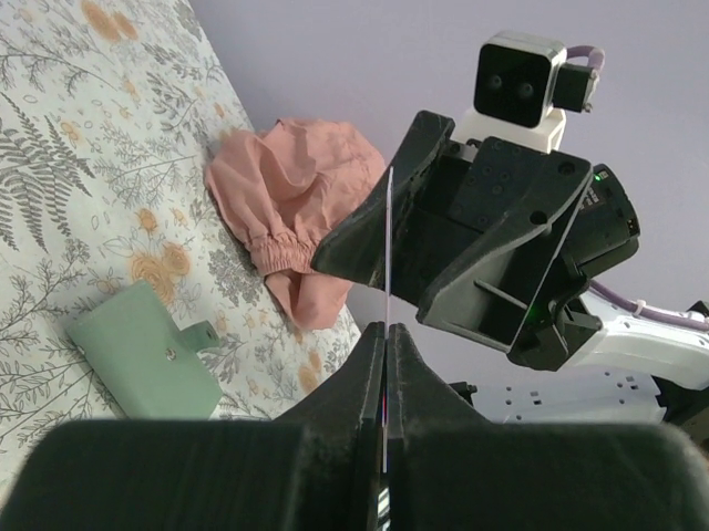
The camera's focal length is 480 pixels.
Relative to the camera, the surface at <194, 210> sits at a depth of 46.8 cm.
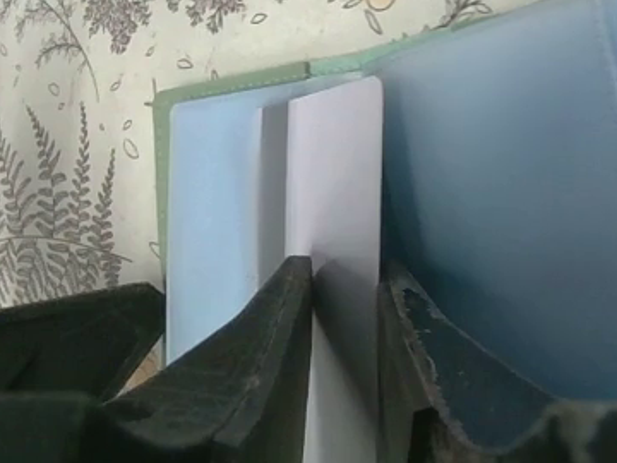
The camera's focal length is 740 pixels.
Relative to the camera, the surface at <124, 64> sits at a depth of 23.5 cm.
